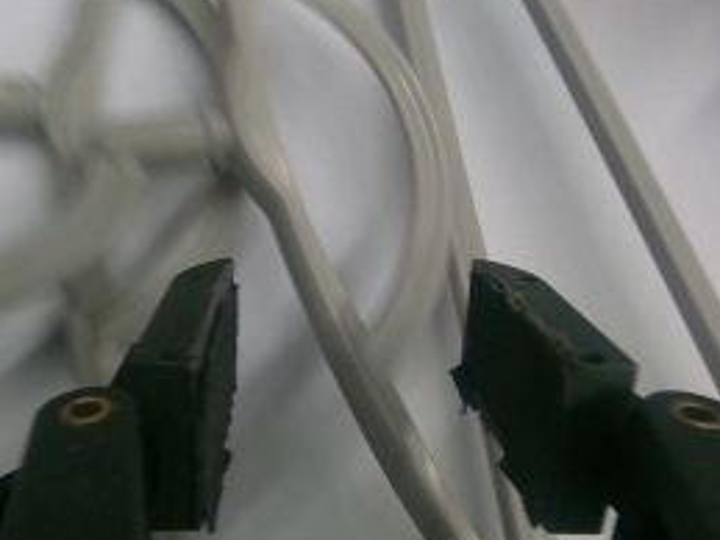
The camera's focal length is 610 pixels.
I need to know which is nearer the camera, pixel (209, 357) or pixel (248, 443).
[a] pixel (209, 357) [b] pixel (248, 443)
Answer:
[a] pixel (209, 357)
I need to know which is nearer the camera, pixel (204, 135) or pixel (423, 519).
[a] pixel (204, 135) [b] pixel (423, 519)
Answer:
[b] pixel (423, 519)
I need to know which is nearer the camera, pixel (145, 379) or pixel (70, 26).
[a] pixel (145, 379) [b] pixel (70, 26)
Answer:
[a] pixel (145, 379)
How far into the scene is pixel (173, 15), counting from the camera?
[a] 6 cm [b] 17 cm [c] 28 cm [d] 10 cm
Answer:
[b] 17 cm
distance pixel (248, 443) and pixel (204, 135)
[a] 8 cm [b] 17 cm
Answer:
[a] 8 cm
